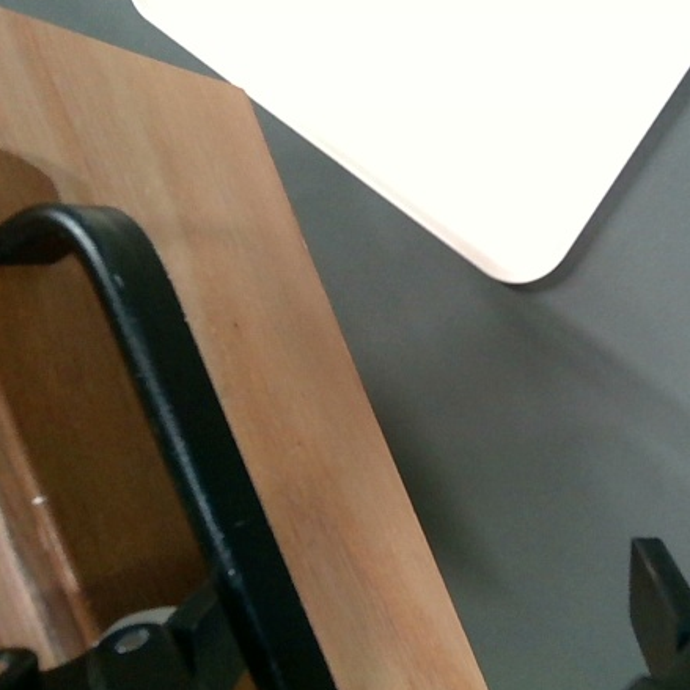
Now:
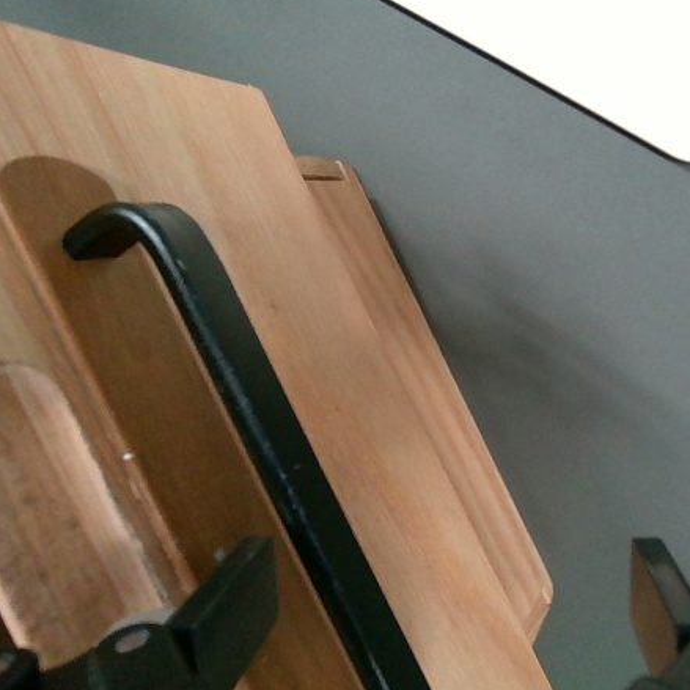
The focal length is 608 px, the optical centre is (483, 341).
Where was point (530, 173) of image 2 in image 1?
[370, 271]
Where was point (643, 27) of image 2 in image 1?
[466, 152]
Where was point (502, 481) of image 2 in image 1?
hidden
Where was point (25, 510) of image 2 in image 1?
out of view
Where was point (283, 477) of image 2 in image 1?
moved
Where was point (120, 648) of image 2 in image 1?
on the gripper
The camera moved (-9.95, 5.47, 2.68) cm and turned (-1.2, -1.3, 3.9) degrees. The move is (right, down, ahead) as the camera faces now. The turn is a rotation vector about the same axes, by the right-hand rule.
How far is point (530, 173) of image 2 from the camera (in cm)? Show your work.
Same point in image 1: (370, 271)
Lens distortion: small
With the camera's turn undone = (370, 271) rotated by (1.2, 1.3, -3.9) degrees = (379, 266)
Shift in x = 379 − 530 = -151 px
Pixels from centre = 379 − 483 = -104 px
Depth = (focal length × move right − pixels from centre × move ahead) ÷ shift = (608 × (-9.95) − (-104) × 2.68) ÷ (-151) = (-6049.6 − (-278.72)) ÷ (-151) = -5770.88 ÷ (-151) = 38.2 cm
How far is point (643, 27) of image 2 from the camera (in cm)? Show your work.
Same point in image 1: (466, 152)
Lens distortion: small
With the camera's turn undone = (466, 152) rotated by (1.2, 1.3, -3.9) degrees = (466, 139)
Shift in x = 466 − 643 = -177 px
Pixels from centre = 466 − 483 = -17 px
Depth = (focal length × move right − pixels from centre × move ahead) ÷ shift = (608 × (-9.95) − (-17) × 2.68) ÷ (-177) = (-6049.6 − (-45.56)) ÷ (-177) = -6004.04 ÷ (-177) = 33.9 cm
